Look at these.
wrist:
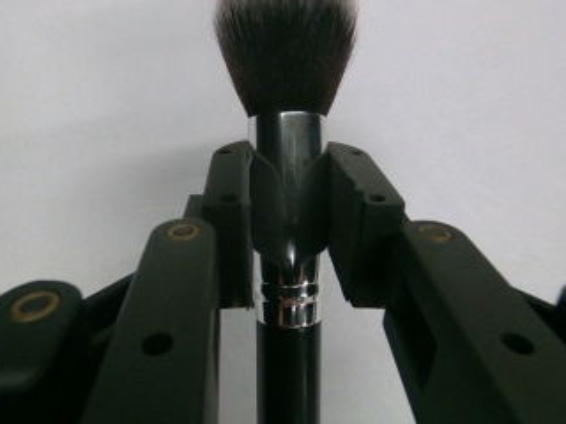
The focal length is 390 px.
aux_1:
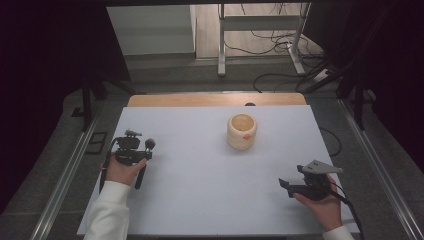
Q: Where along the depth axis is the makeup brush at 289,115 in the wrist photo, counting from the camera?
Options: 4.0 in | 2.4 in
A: 4.0 in
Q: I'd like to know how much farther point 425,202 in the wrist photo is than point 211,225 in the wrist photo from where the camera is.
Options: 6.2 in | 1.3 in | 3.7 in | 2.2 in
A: 3.7 in
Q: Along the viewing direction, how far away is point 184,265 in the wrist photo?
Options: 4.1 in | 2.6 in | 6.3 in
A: 2.6 in
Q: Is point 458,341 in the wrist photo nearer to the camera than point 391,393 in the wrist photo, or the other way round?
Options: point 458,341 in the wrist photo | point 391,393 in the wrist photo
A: point 458,341 in the wrist photo
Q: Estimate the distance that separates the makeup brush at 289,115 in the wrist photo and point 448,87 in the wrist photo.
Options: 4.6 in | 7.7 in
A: 4.6 in
